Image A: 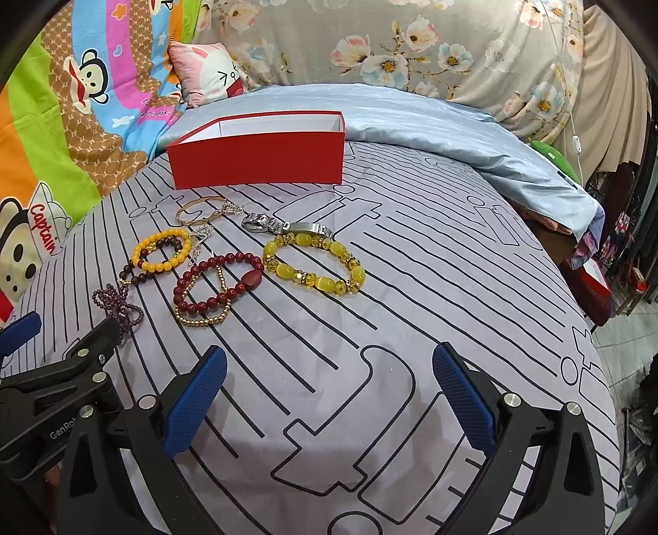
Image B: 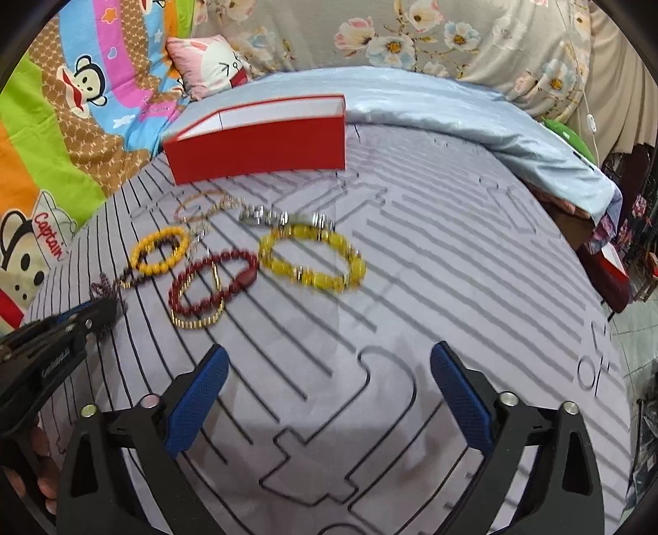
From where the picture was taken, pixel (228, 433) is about 10.4 centimeters away.
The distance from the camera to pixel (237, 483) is 8.6 centimeters.
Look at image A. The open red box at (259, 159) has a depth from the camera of 26.8 centimeters.
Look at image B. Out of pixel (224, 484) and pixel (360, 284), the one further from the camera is pixel (360, 284).
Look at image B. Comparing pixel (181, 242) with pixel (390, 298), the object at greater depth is pixel (181, 242).
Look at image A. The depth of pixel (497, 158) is 40.8 centimeters.
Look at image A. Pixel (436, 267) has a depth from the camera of 19.7 centimeters.
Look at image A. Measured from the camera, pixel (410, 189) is 29.4 centimeters away.
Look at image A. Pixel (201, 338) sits 14.5 centimeters from the camera.
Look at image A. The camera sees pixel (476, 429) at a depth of 6.4 centimeters.
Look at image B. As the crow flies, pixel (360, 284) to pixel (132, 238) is 24.6 centimeters.
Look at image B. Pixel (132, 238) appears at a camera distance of 21.5 centimeters.
